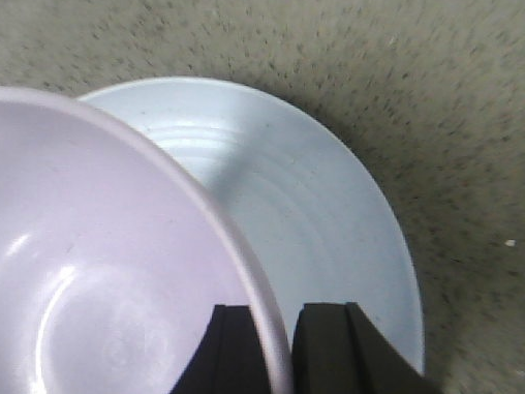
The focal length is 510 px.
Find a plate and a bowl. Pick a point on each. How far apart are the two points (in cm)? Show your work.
Plate: at (316, 219), depth: about 22.2 cm
Bowl: at (97, 259), depth: about 15.4 cm
Offset in the image plane: about 7.0 cm
Depth offset = 22.2 - 15.4 = 6.8 cm
Distance = sqrt(offset in the image plane^2 + depth offset^2) = sqrt(7.0^2 + 6.8^2) = 9.8 cm
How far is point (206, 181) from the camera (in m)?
0.23
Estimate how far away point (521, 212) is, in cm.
22.1
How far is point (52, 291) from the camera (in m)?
0.16
